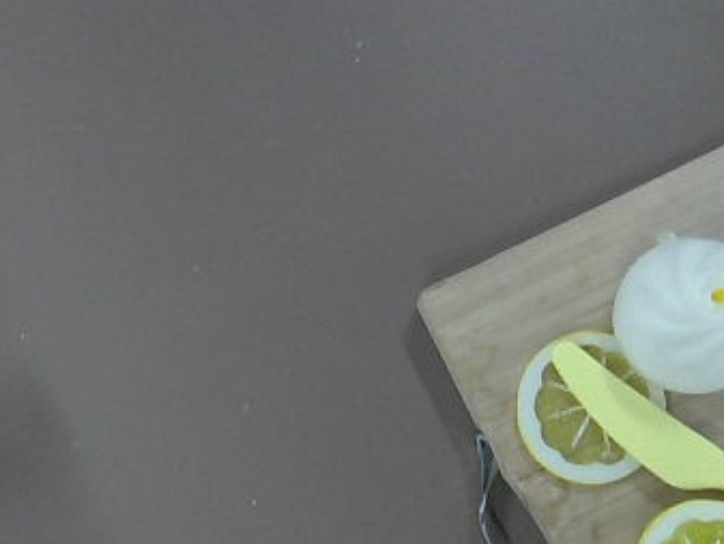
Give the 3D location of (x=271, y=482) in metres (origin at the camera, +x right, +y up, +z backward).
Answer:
(-0.037, -0.087, -0.408)

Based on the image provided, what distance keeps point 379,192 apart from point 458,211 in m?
0.04

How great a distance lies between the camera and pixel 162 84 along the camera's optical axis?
1.489 feet

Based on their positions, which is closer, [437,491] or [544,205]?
[437,491]

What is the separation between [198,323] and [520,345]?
136mm

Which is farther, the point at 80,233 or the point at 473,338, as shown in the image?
the point at 80,233

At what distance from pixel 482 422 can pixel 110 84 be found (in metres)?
0.22

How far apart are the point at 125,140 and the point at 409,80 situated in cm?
12.8

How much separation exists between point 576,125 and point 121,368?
0.22m

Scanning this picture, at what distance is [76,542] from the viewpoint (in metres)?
0.40

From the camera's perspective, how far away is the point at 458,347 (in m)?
0.41

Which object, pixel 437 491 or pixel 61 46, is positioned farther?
pixel 61 46

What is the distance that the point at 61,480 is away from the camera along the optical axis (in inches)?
16.14

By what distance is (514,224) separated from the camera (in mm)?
434

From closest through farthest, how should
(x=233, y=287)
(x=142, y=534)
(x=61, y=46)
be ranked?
(x=142, y=534), (x=233, y=287), (x=61, y=46)

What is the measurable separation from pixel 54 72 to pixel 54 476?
18.2 cm

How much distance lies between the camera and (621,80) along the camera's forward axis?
450 mm

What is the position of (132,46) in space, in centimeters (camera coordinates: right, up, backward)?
(-10.4, 10.1, -45.9)

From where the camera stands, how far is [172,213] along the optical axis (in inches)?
17.26

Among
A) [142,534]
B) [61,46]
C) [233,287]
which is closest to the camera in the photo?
[142,534]

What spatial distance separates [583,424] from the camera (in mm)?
391

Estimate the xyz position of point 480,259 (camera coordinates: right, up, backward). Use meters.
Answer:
(0.050, 0.005, -0.431)

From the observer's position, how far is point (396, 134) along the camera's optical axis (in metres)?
0.45
